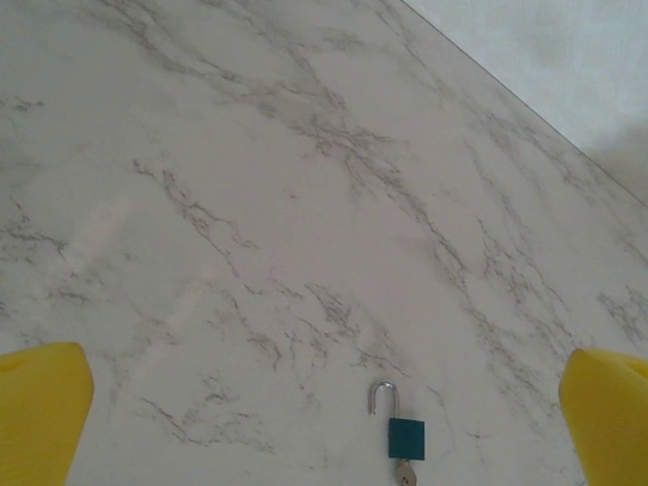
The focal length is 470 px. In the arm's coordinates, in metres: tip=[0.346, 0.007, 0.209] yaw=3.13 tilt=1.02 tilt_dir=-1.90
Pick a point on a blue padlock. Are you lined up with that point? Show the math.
Blue padlock: at (405, 437)
Where the gripper would land, going straight down: (162, 409)
Gap right in the image ≈ 0.155 m
Gap up in the image ≈ -0.012 m
Image right, in the arm's axes = (cos(yaw), sin(yaw)) = (cos(3.13), sin(3.13)) = (-1.000, 0.012)
Image up, in the arm's axes = (-sin(yaw), cos(yaw)) = (-0.012, -1.000)
Move = gap right × image right + gap up × image up = 0.155 × (-1.000, 0.012) + (-0.012) × (-0.012, -1.000) = (-0.155, 0.014) m
Goal = tip + move = (0.346, 0.007) + (-0.155, 0.014) = (0.191, 0.021) m
Length of the move = √((-0.155)² + 0.014²) = 0.156 m
Lined up (within 0.02 m)? 0.156 ≥ 0.02, so no
